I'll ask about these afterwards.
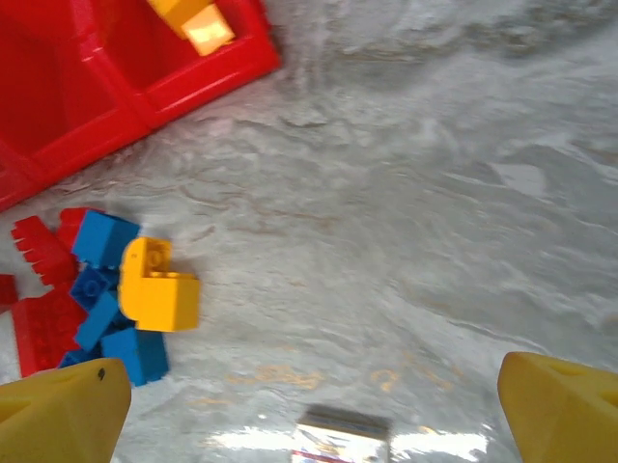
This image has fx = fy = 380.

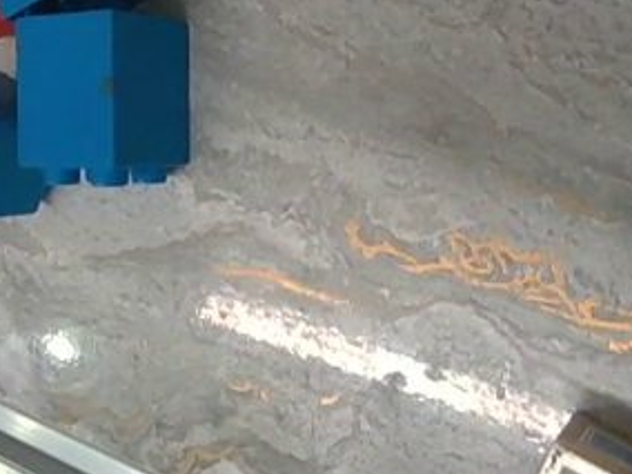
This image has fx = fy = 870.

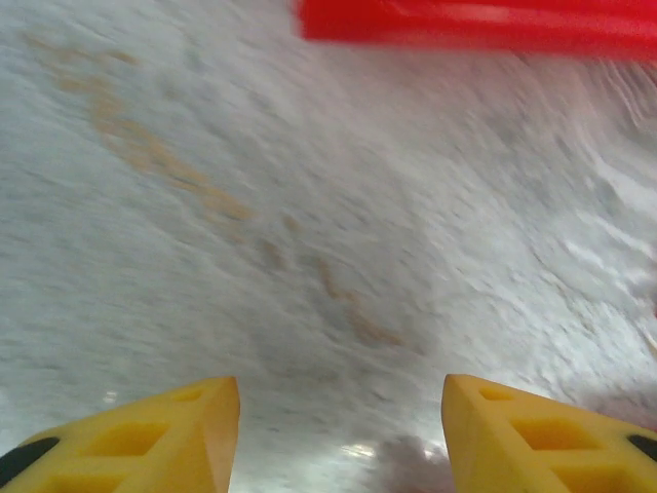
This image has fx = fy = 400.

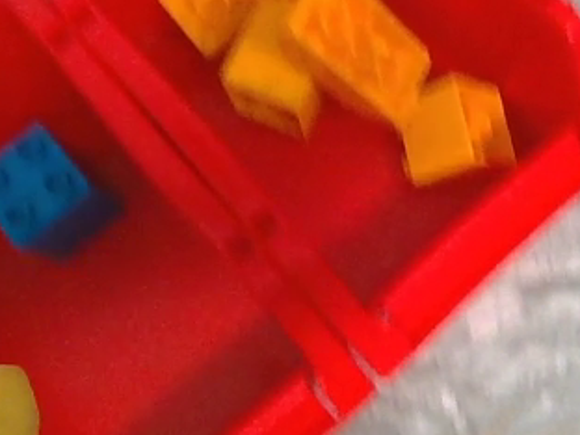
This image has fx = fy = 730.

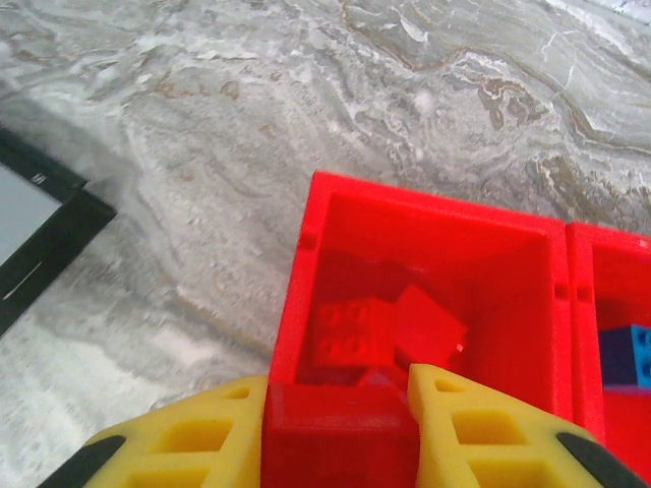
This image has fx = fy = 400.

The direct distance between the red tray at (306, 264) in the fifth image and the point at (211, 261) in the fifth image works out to four inches.
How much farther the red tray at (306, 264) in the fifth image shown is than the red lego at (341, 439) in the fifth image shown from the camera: four inches.
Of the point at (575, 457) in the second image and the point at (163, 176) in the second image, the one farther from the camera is the point at (163, 176) in the second image.
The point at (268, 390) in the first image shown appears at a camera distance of eleven inches.
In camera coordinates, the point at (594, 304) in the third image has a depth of five inches.
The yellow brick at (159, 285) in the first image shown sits eleven inches from the camera.
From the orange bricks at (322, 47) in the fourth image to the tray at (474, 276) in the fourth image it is four inches.
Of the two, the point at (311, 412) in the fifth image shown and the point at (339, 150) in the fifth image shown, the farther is the point at (339, 150) in the fifth image shown.
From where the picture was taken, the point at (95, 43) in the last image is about eleven inches away.
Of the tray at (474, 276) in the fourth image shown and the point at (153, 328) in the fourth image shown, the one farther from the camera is the point at (153, 328) in the fourth image shown.
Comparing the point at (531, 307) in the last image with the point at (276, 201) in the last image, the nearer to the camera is the point at (531, 307) in the last image.
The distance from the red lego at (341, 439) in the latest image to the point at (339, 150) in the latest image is nine inches.
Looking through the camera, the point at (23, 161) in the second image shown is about nine inches away.
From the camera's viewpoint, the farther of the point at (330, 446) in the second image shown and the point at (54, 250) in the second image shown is the point at (54, 250) in the second image shown.
